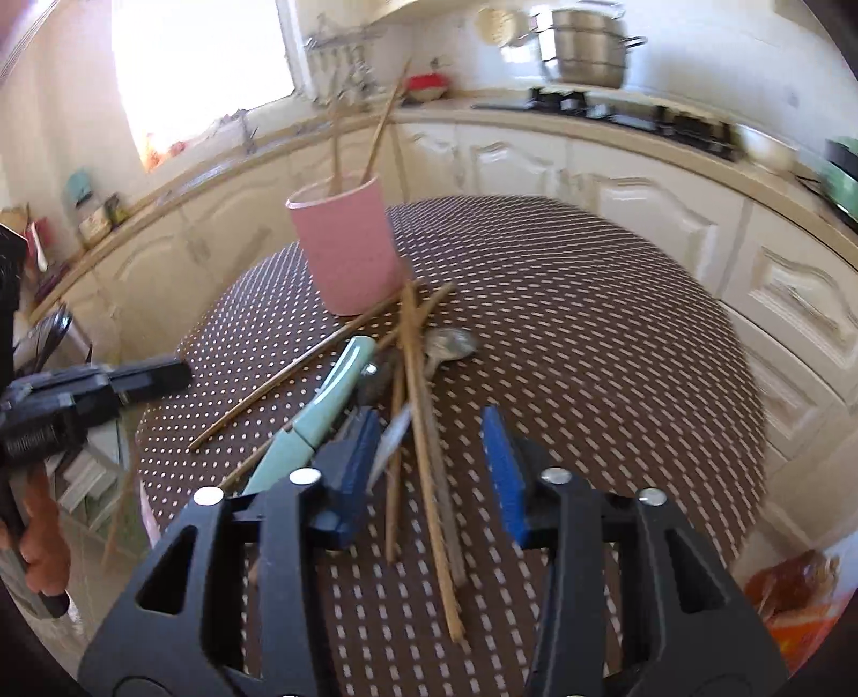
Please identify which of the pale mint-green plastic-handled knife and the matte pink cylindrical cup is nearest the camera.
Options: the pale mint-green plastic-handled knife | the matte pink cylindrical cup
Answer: the pale mint-green plastic-handled knife
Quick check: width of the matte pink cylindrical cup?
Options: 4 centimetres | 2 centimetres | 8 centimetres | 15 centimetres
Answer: 8 centimetres
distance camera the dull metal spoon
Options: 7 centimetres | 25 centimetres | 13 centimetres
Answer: 25 centimetres
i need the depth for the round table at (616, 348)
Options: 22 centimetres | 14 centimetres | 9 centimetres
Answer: 22 centimetres
